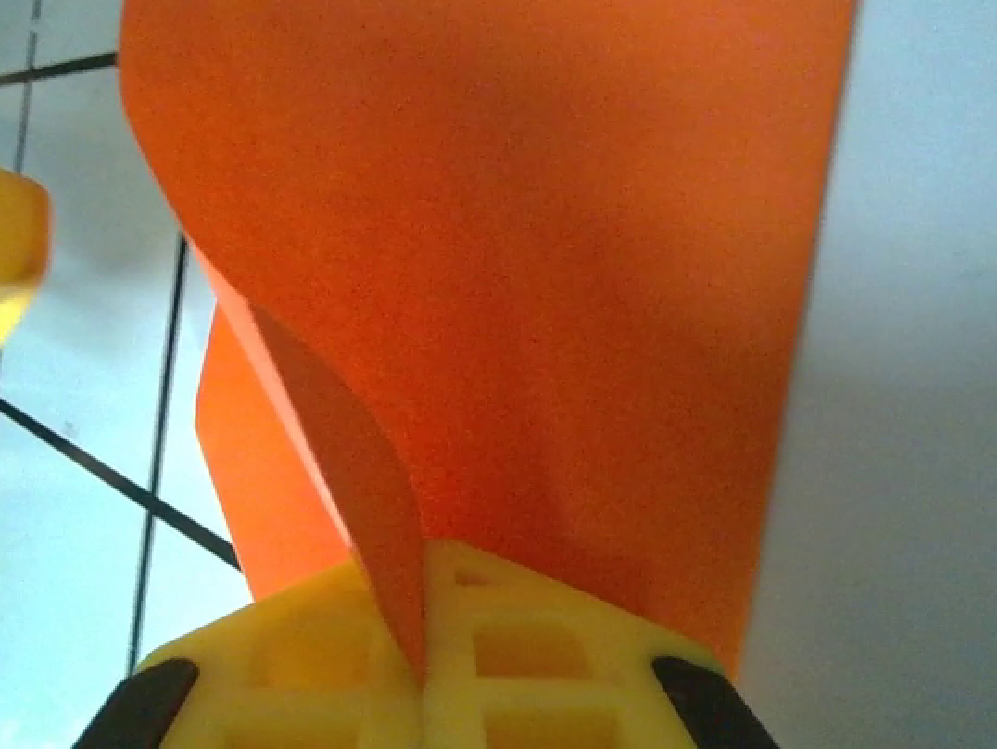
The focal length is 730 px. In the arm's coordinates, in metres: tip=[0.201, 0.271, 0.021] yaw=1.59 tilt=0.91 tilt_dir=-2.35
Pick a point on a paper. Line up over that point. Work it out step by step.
Paper: pixel (553, 195)
Going straight down, the gripper lands at: (473, 567)
Gap right in the picture ~ 0.016 m
Gap up in the picture ~ 0.049 m
Picture right, in the arm's axes = (cos(yaw), sin(yaw)) = (cos(1.59), sin(1.59)) = (-0.019, 1.000)
Picture up, in the arm's axes = (-sin(yaw), cos(yaw)) = (-1.000, -0.019)
Move = gap right * picture right + gap up * picture up = 0.016 * (-0.019, 1.000) + 0.049 * (-1.000, -0.019) = (-0.049, 0.015) m
New position = tip + move = (0.201, 0.271) + (-0.049, 0.015) = (0.152, 0.286) m
Length of the move = sqrt((-0.049)**2 + 0.015**2) = 0.051 m
Already lined up (within 0.02 m)? 0.051 >= 0.02, so no
